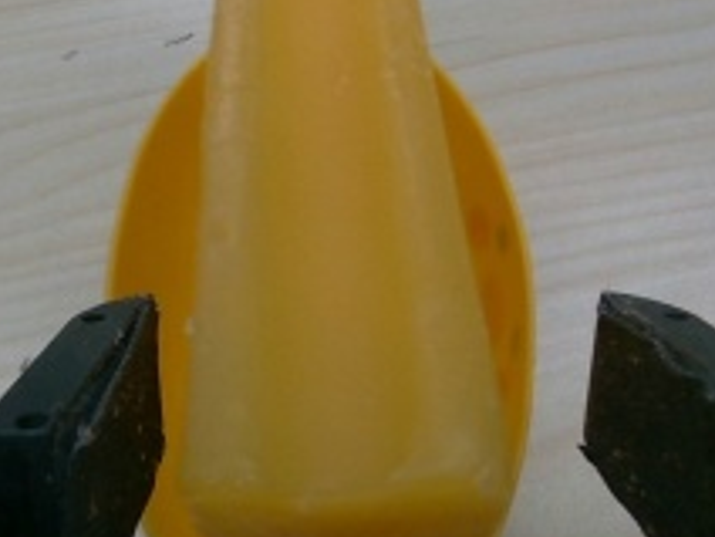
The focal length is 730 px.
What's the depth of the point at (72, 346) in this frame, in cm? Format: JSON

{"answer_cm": 8.2}

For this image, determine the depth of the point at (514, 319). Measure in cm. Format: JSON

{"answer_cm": 13.6}

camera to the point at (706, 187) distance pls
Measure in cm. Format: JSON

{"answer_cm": 20.7}

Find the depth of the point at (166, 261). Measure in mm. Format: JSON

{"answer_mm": 145}

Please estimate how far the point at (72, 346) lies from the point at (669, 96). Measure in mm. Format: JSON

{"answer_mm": 194}

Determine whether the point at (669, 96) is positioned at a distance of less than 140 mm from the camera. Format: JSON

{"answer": false}

